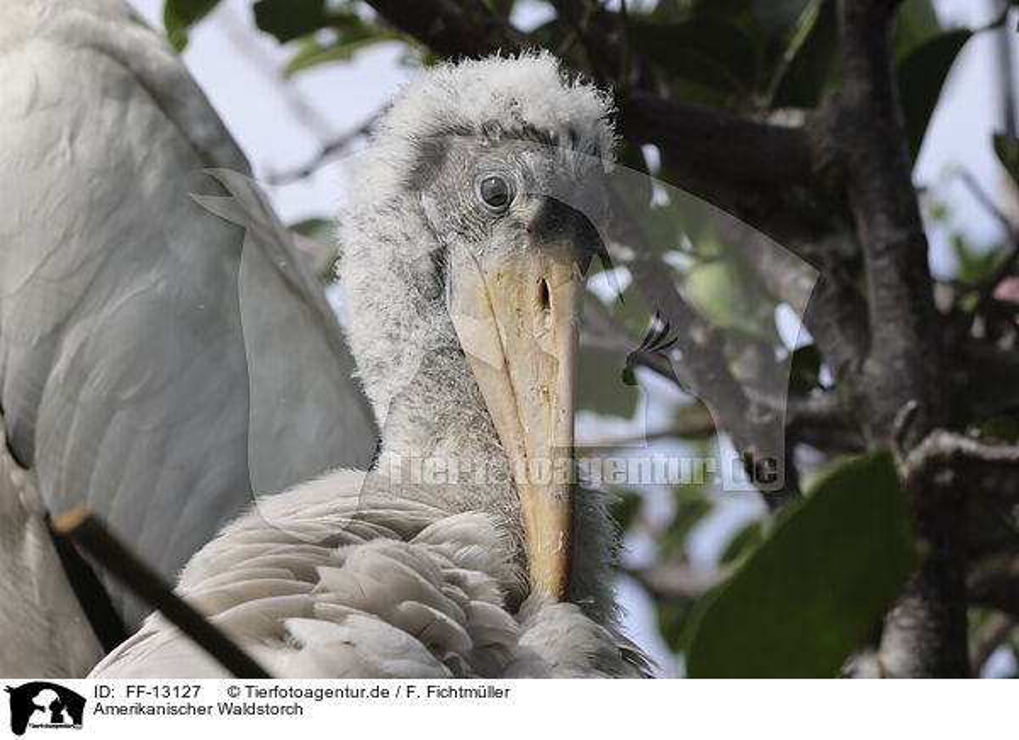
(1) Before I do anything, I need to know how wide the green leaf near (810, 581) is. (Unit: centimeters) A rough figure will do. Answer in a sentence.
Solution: The estimated width of the green leaf near (810, 581) is 5 cm.
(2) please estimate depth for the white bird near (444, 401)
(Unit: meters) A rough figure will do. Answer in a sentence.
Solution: The white bird near (444, 401) appears at a camera distance of 1.01 m.
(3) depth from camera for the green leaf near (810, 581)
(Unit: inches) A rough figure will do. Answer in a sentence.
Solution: The camera sees the green leaf near (810, 581) at a depth of 26 in.
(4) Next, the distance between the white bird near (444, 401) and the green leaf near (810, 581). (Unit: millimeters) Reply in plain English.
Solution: Straight-line distance, the white bird near (444, 401) to the green leaf near (810, 581): 391 mm.
